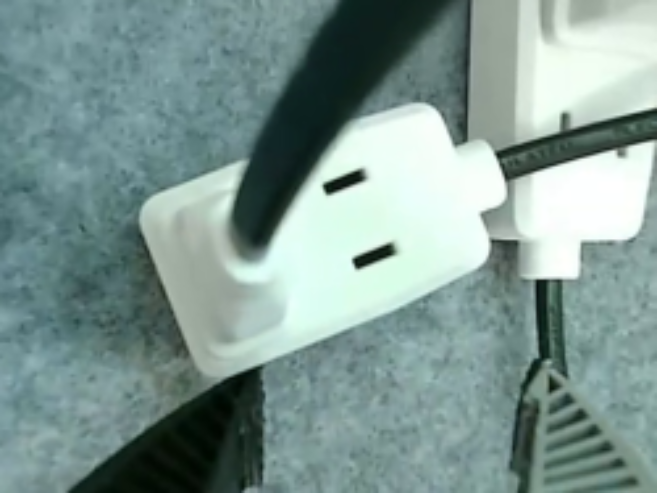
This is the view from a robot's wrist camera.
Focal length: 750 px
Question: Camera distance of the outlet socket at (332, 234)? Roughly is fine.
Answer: 4 inches

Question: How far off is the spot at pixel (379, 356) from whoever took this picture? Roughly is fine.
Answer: 6 inches

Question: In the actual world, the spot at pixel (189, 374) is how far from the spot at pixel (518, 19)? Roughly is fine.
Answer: 3 inches

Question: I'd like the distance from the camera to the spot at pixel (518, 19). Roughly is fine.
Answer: 5 inches

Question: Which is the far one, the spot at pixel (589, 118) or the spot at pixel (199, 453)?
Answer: the spot at pixel (589, 118)

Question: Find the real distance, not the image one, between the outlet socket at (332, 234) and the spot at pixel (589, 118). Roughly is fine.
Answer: 2 inches

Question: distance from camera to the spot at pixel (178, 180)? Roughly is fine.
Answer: 5 inches

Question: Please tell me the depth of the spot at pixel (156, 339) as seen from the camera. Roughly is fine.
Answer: 5 inches

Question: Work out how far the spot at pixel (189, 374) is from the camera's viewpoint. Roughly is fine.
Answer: 5 inches

